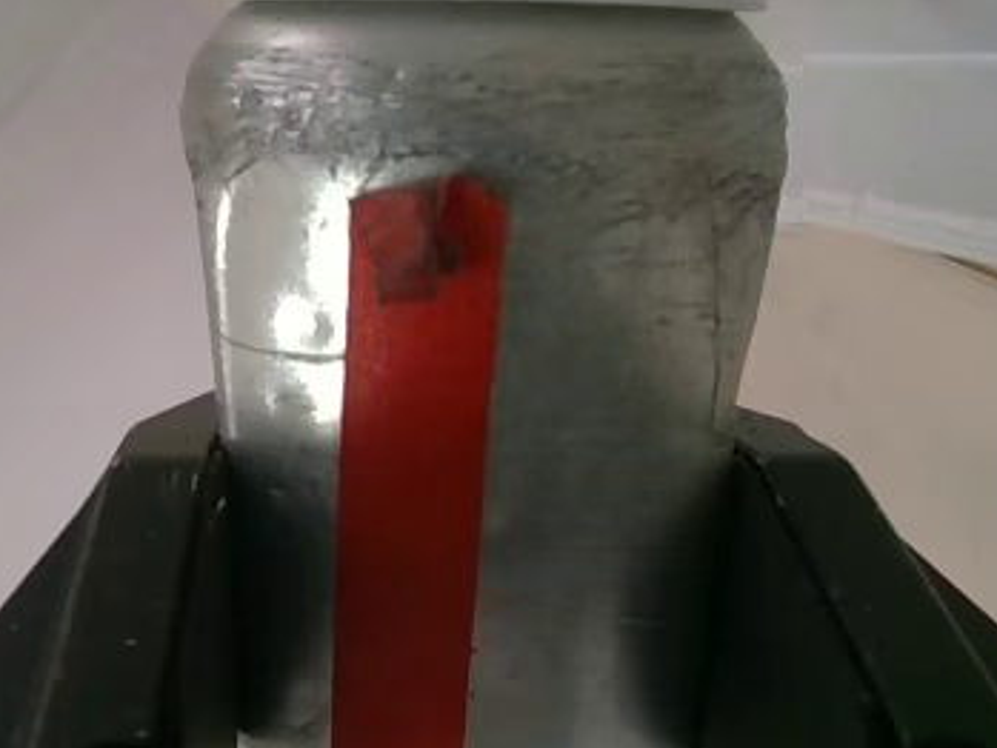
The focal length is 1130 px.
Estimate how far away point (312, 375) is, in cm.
7.2
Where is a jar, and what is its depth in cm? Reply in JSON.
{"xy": [475, 244], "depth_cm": 6.6}
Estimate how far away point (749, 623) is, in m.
0.077
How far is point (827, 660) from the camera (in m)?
0.065
